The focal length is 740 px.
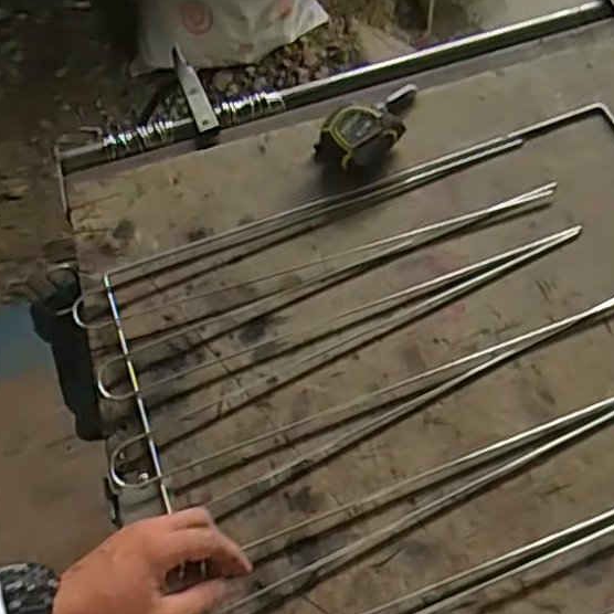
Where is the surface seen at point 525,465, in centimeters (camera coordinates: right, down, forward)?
(18.6, 13.5, 62.4)

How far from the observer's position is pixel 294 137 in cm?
82.6

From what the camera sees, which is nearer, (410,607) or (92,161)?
(410,607)

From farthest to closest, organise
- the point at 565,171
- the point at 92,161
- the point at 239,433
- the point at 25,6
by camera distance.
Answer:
the point at 25,6
the point at 92,161
the point at 565,171
the point at 239,433

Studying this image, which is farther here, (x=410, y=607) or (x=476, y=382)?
(x=476, y=382)

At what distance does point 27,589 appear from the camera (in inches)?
18.27

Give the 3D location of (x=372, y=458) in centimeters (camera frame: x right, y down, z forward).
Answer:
(5.7, 13.2, 64.0)

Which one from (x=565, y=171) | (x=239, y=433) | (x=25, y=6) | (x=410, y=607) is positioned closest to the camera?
(x=410, y=607)

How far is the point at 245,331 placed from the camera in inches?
27.75

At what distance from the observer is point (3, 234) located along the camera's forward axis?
1833 millimetres

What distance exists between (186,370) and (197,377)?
1.3 centimetres

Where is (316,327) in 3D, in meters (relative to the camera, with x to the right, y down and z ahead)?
(0.009, 0.020, 0.703)

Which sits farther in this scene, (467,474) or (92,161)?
(92,161)

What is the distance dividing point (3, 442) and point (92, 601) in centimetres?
110.5

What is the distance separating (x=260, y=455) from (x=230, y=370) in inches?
3.40

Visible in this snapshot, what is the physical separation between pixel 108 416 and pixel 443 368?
309 millimetres

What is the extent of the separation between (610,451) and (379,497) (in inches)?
7.91

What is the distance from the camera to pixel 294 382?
2.226ft

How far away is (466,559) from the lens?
0.595 m

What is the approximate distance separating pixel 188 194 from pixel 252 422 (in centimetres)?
26.9

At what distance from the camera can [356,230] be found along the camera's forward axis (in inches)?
29.51

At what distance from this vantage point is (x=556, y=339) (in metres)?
0.677

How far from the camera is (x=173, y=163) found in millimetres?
810
